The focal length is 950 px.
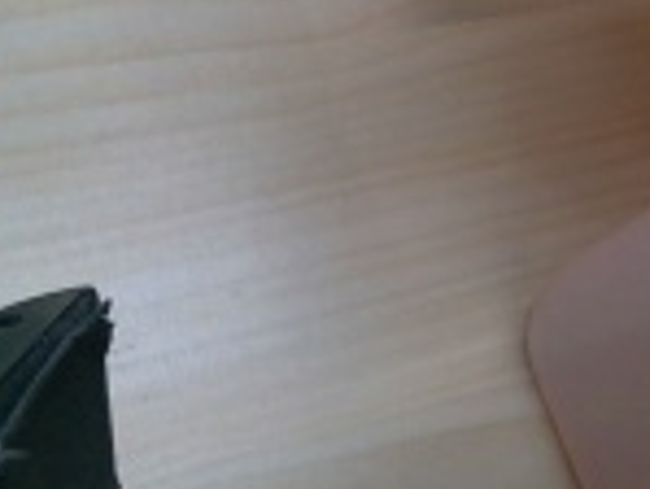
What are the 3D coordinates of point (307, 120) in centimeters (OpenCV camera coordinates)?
(-0.4, -2.9, 22.4)

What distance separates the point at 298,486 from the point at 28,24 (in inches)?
4.59

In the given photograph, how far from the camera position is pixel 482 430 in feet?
0.698

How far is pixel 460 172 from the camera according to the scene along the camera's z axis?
0.756ft

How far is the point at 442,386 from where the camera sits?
214mm

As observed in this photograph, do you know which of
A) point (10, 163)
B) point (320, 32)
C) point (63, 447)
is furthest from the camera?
point (320, 32)

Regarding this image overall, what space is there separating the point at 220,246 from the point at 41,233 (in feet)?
0.122

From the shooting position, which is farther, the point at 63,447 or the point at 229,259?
the point at 229,259

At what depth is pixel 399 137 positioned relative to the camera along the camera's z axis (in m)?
0.229

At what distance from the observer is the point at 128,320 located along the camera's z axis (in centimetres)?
20.0

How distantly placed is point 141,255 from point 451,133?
0.081 metres

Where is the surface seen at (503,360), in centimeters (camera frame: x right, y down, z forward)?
(4.2, 2.7, 21.9)

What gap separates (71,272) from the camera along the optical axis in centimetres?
20.0

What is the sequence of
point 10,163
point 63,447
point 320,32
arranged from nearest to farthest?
point 63,447
point 10,163
point 320,32

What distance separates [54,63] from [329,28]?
65 millimetres

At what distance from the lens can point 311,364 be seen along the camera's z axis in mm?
207

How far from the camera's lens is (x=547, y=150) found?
9.39 inches

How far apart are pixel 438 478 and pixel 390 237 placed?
56 millimetres

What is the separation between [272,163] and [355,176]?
0.020 m

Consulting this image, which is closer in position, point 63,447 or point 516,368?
point 63,447

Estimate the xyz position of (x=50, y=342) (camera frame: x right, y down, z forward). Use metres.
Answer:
(-0.025, 0.009, 0.087)

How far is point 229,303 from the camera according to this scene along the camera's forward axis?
206 mm
